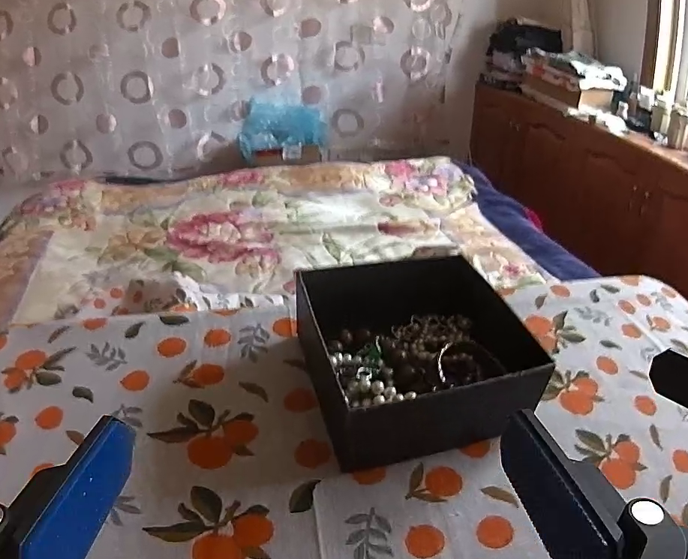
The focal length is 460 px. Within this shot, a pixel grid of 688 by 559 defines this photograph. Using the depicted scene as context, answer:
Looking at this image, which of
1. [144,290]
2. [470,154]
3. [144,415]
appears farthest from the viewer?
[470,154]

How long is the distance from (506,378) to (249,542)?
15.8cm

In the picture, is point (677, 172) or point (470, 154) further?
point (470, 154)

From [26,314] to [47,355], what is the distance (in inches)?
21.10

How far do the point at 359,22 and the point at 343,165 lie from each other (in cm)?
89.3

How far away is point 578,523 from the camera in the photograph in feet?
0.228

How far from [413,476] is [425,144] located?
2091mm

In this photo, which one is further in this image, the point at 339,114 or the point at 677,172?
the point at 339,114

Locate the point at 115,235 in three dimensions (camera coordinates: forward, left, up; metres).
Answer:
(1.073, 0.581, 0.115)

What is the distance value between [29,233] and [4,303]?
0.360 m

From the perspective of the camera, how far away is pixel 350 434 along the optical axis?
22.0cm

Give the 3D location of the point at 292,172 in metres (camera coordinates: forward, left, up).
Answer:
(1.401, 0.158, 0.333)

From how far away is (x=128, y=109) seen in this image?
1.757 meters

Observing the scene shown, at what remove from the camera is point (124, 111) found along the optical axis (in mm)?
1756

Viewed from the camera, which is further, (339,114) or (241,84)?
(339,114)

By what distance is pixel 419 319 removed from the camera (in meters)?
0.338

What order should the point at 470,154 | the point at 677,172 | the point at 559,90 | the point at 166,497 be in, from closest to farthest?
the point at 166,497 < the point at 677,172 < the point at 559,90 < the point at 470,154

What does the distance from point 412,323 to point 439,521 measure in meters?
0.153

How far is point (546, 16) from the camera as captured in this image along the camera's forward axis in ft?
6.201

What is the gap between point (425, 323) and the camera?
33.3 cm

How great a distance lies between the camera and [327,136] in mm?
2059

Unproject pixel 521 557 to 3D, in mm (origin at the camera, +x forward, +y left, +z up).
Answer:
(196, -95, -143)

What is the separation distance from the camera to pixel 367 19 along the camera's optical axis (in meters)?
1.829
